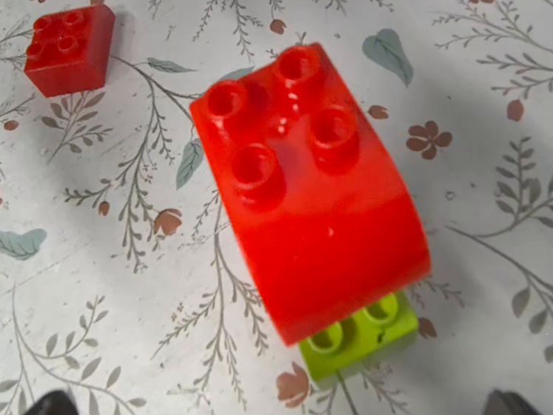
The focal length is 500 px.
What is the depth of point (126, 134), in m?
0.23
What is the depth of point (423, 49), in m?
0.22
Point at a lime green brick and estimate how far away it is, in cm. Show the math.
Pixel: (378, 326)
Endpoints: (307, 367), (413, 311)
Span in pixels = √((413 - 307)² + (367 - 311)²) = 120 px
Actual span ≈ 3.1 cm
Distance from the camera = focal length · actual span / span in pixels = 500 · 3.1 / 120 = 12.9 cm
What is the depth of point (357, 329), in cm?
13.1
